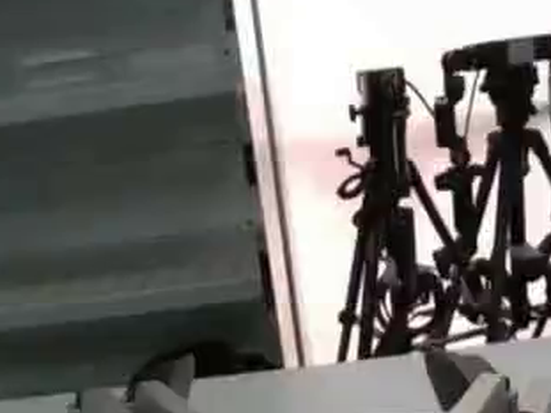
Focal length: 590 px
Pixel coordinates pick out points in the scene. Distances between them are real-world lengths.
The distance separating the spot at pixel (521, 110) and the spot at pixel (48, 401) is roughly 987 mm.
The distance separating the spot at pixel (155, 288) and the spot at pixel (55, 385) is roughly 586 mm.
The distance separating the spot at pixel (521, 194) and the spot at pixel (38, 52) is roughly 1123 mm.
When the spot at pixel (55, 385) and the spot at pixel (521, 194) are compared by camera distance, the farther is the spot at pixel (55, 385).
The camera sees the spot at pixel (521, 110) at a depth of 1147 mm.
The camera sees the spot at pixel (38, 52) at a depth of 1401 mm.
